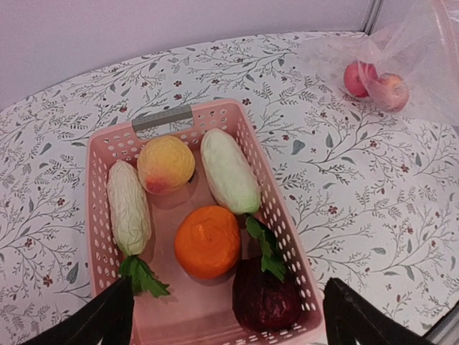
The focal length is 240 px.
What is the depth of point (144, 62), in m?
0.496
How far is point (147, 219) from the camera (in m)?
0.281
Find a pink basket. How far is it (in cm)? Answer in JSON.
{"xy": [195, 315], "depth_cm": 25.2}
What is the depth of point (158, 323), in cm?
24.5
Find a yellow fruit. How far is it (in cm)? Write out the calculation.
Pixel: (166, 163)
Edge pixels: (138, 173), (192, 155)
Apparent size = √((192 − 138)² + (173 − 155)²) = 57 px
Actual size ≈ 7.0 cm
Depth = focal length × actual size ÷ apparent size = 240 × 7.0 ÷ 57 = 29.5 cm
